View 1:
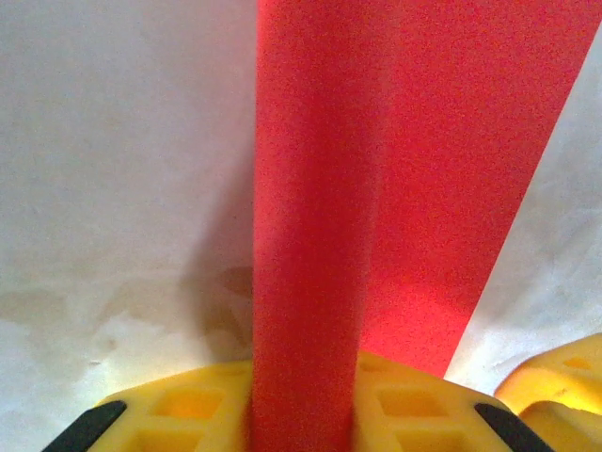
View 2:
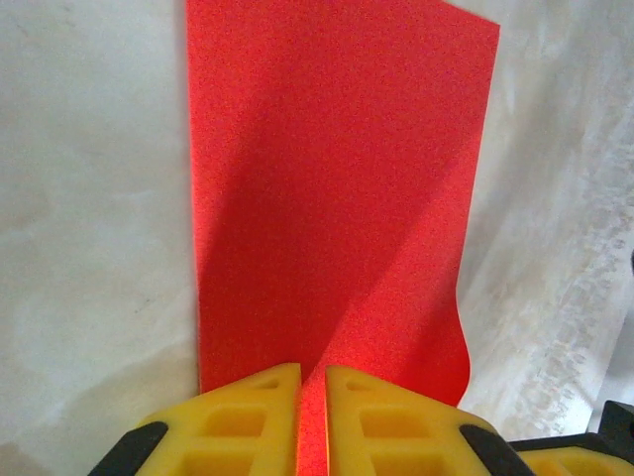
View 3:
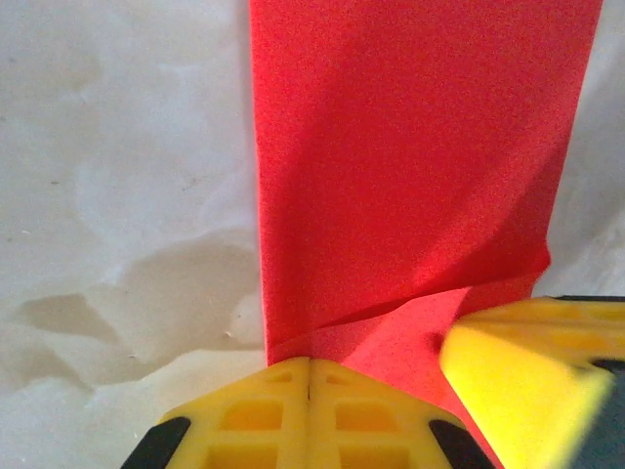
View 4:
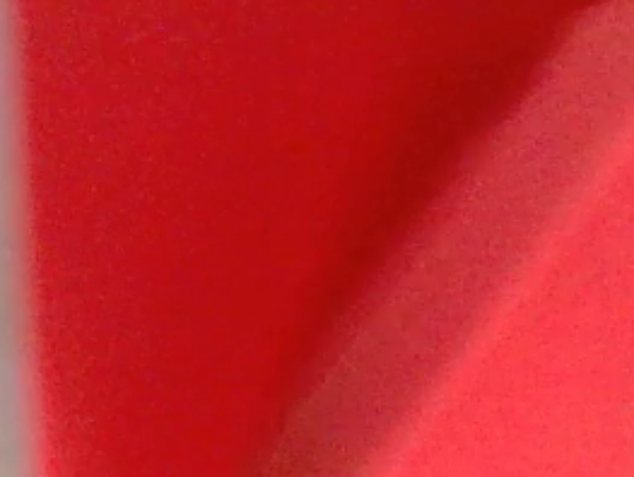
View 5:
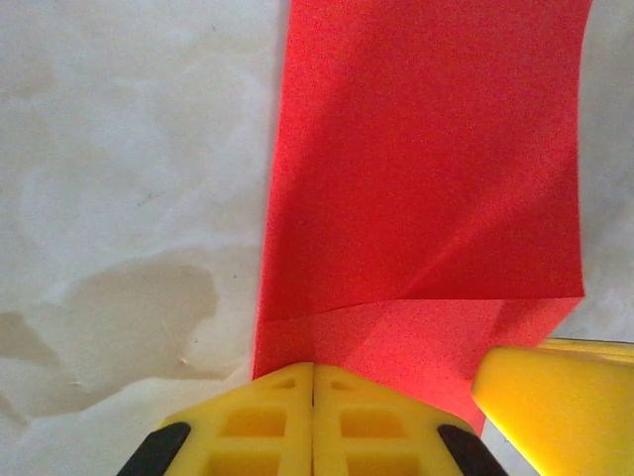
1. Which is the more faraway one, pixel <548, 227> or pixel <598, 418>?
My answer is pixel <548, 227>.
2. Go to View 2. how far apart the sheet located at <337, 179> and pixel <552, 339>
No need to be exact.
Estimated: 25cm.
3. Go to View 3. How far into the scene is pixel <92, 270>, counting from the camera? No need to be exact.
It's 6cm away.
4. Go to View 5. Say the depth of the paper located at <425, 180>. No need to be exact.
10cm.
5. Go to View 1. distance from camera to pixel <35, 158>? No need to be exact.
5cm, roughly.
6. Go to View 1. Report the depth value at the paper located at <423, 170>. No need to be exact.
Estimated at 8cm.
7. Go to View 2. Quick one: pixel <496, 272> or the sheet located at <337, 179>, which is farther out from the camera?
Probably pixel <496, 272>.
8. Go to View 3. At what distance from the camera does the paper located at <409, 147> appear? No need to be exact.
The camera is 9cm from the paper located at <409, 147>.
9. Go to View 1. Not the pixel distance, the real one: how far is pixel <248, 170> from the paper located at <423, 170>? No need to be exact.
My estimate is 4cm.
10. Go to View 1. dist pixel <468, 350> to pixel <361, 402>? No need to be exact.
Approximately 8cm.
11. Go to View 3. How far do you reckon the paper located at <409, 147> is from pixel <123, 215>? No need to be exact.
~6cm
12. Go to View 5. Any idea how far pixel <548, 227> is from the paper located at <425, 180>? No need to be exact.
My estimate is 6cm.
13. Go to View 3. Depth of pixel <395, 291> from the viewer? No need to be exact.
I'd estimate 10cm.
